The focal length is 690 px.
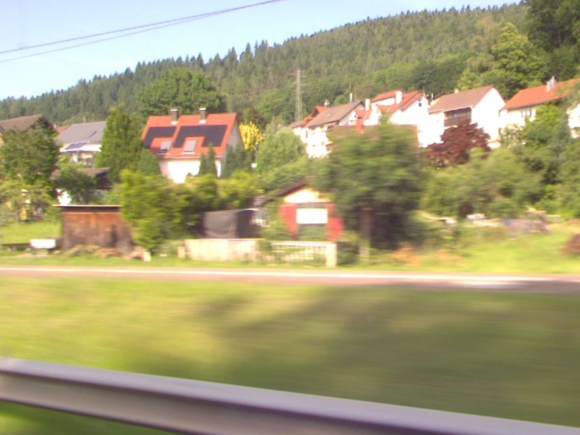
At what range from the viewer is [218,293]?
7670 millimetres

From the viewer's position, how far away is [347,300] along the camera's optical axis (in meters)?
6.72

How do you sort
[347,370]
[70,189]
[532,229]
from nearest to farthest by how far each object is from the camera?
1. [347,370]
2. [532,229]
3. [70,189]

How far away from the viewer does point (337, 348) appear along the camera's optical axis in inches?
234

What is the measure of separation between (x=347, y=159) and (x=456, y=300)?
53.9 feet

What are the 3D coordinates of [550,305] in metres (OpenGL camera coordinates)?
(2.29, -0.74, -5.88)

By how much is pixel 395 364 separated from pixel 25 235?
4513 cm

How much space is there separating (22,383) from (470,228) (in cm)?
2949

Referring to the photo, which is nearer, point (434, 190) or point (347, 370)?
point (347, 370)

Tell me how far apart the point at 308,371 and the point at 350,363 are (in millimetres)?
361

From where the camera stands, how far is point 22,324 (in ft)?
26.0

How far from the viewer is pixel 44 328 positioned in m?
7.68

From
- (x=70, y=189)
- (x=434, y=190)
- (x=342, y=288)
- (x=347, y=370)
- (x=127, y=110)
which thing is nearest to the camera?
(x=347, y=370)

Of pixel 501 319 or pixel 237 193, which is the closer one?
pixel 501 319

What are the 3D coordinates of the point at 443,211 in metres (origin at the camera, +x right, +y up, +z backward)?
(8.55, 0.28, -37.84)

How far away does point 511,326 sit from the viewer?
5587 millimetres

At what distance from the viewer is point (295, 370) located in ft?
18.2

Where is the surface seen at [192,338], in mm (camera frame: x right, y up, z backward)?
(-922, -1125, -6729)

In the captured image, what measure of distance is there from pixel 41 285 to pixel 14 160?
53055 millimetres

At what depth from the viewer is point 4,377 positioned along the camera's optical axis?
16.3ft

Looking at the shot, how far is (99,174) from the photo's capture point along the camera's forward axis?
6796 cm

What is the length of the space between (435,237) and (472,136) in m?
44.5
